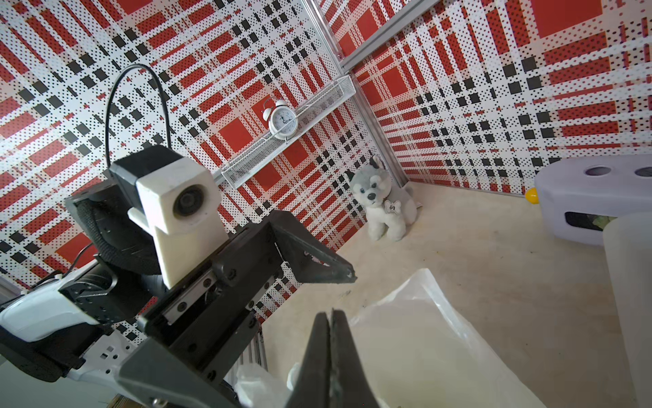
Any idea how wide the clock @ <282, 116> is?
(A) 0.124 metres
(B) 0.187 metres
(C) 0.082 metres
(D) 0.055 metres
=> (C)
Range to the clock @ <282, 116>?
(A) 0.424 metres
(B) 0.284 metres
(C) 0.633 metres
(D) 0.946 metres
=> (C)
